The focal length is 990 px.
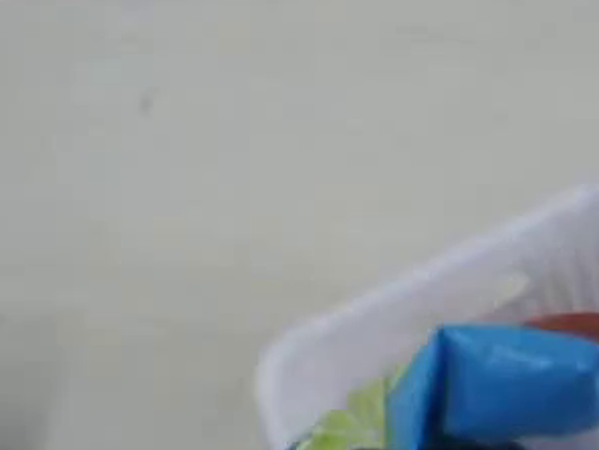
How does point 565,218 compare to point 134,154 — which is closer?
point 565,218

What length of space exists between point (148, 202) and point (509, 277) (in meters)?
0.21

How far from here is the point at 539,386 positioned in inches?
4.56

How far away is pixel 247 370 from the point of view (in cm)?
43.6

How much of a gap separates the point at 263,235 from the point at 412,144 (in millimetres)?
80

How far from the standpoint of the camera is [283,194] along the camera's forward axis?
1.520ft

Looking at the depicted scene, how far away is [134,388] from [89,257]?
2.91 inches

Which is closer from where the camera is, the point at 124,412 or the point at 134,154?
the point at 124,412

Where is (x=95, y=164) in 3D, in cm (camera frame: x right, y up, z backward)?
(-10.2, 3.0, -51.2)

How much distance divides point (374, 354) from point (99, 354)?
0.17 m

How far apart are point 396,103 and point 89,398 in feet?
0.64

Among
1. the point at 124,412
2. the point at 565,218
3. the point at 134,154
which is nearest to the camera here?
the point at 565,218

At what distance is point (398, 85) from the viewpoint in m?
0.46

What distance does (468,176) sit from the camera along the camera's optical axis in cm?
43.1

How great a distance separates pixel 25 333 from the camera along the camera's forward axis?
0.49m

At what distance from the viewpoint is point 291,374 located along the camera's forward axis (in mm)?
330

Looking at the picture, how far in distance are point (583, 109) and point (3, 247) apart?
292 mm

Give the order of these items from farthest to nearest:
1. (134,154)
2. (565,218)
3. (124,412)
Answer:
(134,154)
(124,412)
(565,218)

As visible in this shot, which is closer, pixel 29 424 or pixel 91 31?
pixel 29 424

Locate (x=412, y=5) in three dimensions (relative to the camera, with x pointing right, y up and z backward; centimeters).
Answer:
(5.4, 10.4, -47.6)

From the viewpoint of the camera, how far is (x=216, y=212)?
47.3 centimetres

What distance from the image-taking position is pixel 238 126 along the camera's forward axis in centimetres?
48.8

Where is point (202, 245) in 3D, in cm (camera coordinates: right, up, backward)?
(-4.5, -1.0, -47.0)
